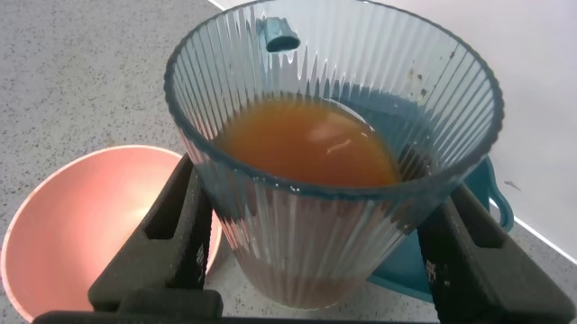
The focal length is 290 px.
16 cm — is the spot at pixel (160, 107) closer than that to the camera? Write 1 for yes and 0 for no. 0
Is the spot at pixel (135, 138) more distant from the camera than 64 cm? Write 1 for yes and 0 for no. 0
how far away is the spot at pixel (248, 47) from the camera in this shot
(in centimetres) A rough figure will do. ~12 cm
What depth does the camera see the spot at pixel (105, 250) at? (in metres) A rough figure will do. ~0.26 m
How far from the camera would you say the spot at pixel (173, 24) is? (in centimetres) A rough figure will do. ~46 cm
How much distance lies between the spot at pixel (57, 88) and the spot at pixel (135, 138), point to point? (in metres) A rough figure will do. ~0.12 m
